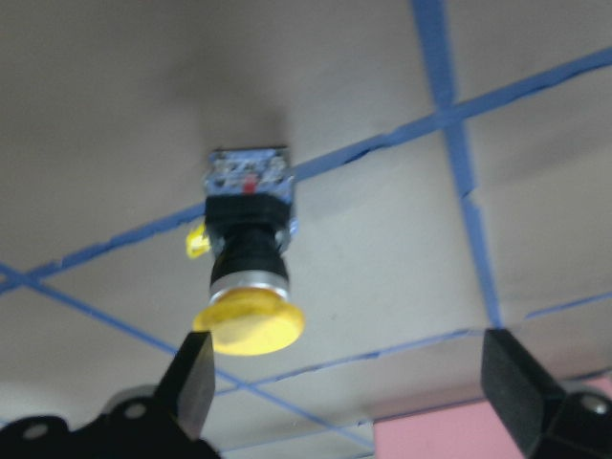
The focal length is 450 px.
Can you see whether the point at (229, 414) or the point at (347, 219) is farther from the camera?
point at (229, 414)

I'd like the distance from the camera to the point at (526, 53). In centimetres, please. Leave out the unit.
16.1

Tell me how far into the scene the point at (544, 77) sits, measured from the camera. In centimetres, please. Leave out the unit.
17.0

